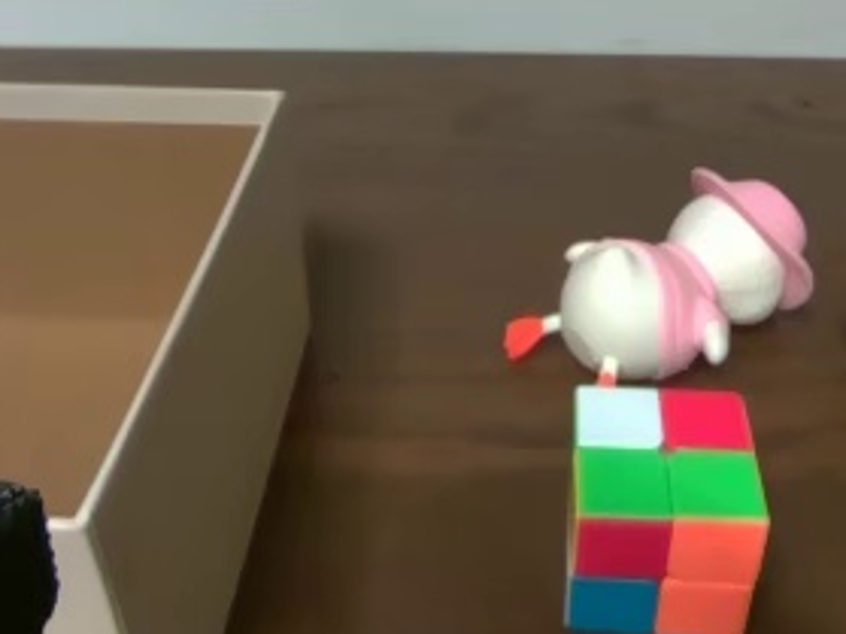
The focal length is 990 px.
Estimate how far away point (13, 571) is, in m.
0.091
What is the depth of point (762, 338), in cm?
38.9
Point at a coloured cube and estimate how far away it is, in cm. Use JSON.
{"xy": [671, 505], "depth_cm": 25.5}
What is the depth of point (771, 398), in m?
0.360
